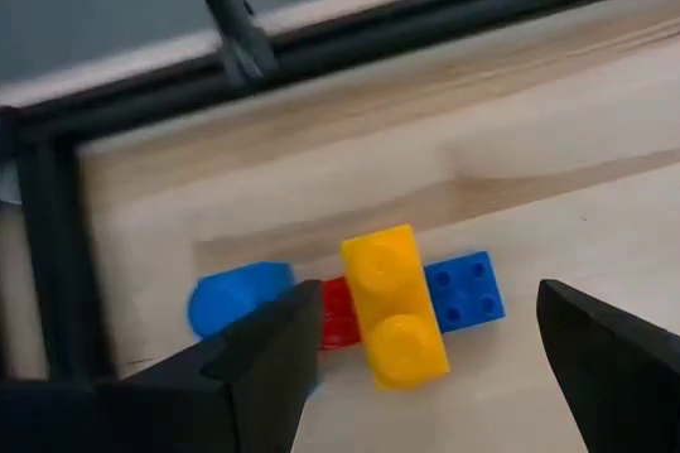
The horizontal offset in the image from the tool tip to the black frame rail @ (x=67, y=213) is 0.178 m to the left.
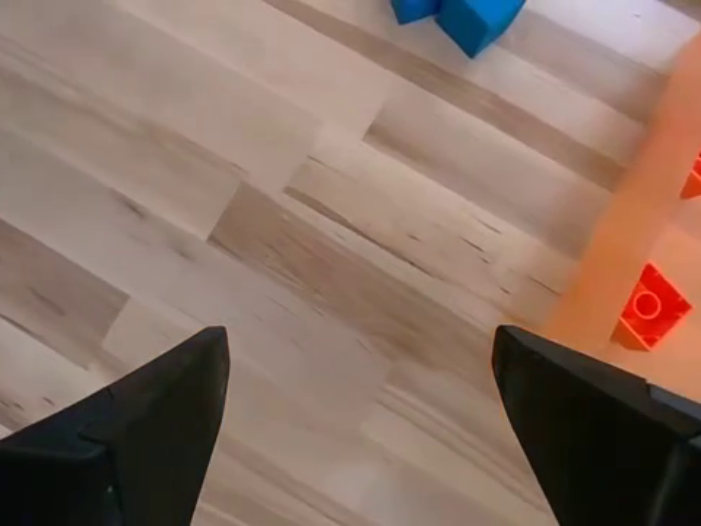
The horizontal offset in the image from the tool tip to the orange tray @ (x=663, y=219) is 0.128 m to the right.
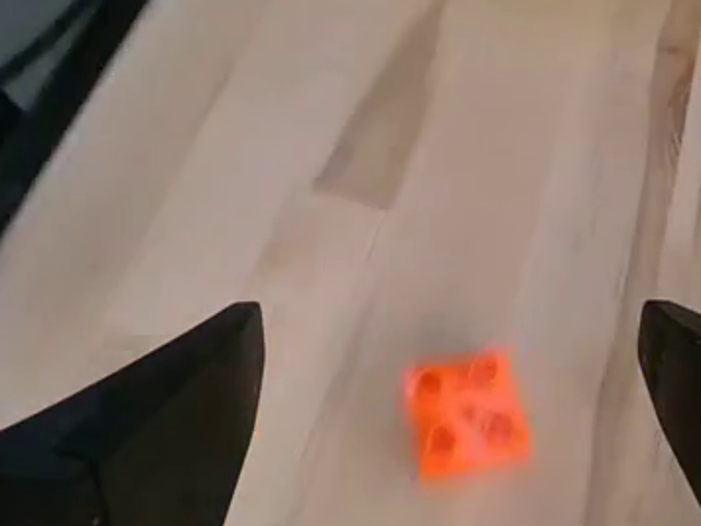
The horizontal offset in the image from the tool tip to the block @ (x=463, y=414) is 0.007 m to the right.
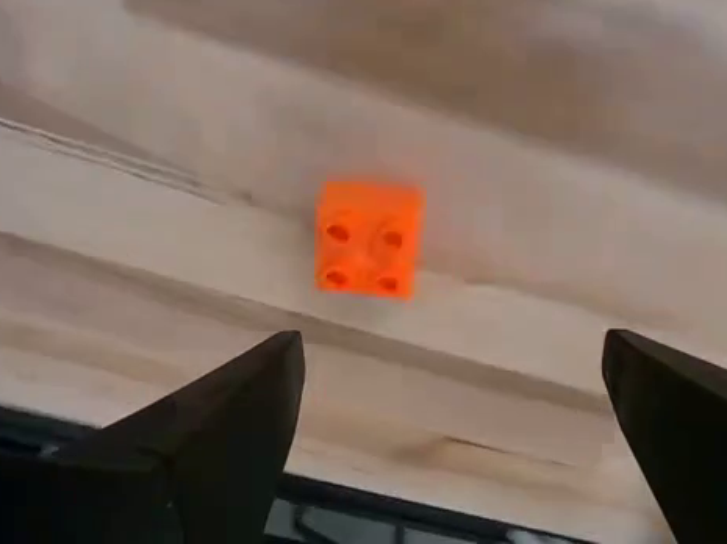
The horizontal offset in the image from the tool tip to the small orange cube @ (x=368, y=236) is 0.023 m to the left.
